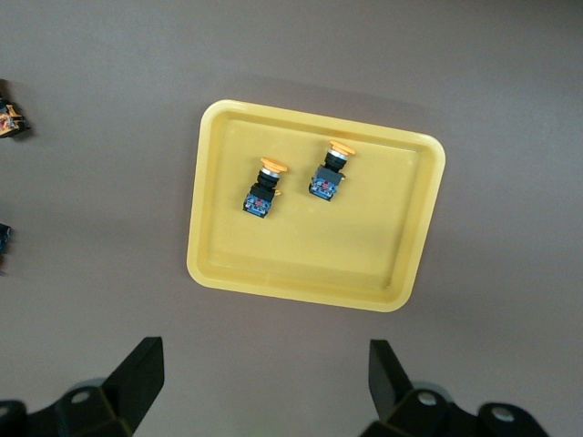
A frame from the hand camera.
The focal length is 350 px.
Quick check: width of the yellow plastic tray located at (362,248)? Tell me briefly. 33 centimetres, roughly.
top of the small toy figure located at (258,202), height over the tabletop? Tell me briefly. Its top is 3 centimetres up.
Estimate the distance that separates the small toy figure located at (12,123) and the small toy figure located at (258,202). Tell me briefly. 34 centimetres or so.
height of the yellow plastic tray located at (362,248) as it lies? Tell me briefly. Its top is 3 centimetres up.
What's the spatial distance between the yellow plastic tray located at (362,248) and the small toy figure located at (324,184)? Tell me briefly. Looks like 12 centimetres.
